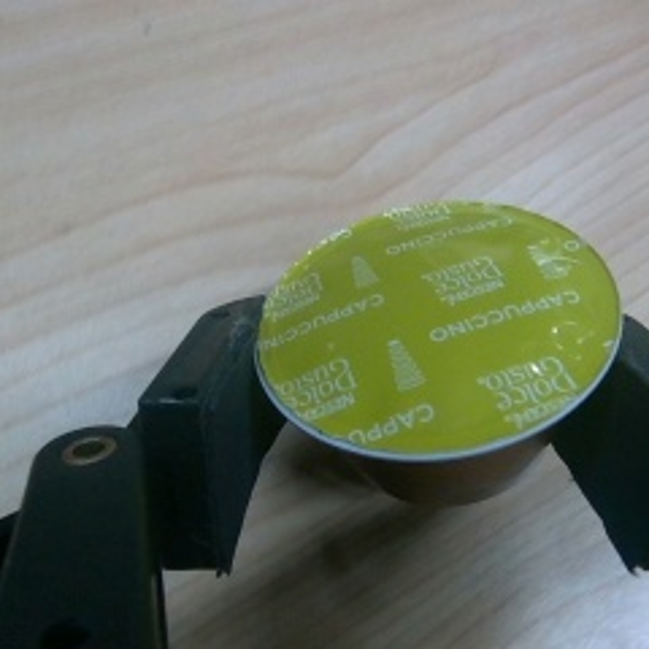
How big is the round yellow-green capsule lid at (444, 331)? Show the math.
True span ≈ 5.0 cm
Opposite edges: (260, 331), (620, 331)
Apparent span = 620 - 260 = 360 px
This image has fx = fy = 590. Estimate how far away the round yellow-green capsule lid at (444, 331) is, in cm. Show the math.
Depth = focal length * true span / apparent span = 590 * 5.0 / 360 = 8.2 cm
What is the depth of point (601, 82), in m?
0.169
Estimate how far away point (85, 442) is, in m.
0.070
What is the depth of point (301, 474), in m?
0.118
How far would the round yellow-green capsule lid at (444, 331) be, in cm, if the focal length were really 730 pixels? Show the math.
Depth = focal length * true span / apparent span = 730 * 5.0 / 360 = 10.1 cm
